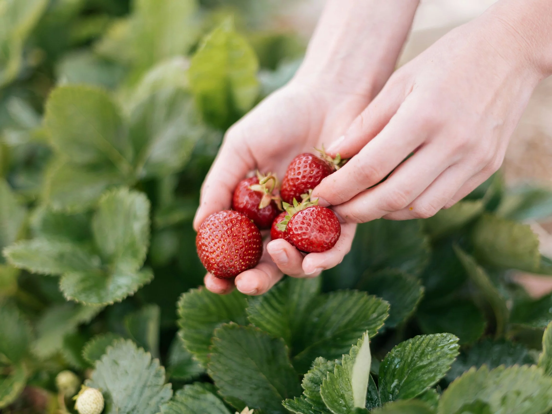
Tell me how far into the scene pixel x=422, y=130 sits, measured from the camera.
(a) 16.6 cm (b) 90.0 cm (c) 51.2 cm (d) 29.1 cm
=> (d)
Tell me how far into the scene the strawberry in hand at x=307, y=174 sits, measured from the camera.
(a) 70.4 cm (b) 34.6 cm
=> (b)
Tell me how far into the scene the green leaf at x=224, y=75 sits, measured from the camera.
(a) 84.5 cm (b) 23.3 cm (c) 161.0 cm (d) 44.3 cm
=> (d)
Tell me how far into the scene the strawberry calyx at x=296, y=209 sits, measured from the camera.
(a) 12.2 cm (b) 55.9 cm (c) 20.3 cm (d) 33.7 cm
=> (d)
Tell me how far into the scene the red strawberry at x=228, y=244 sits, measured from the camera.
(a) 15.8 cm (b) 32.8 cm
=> (b)
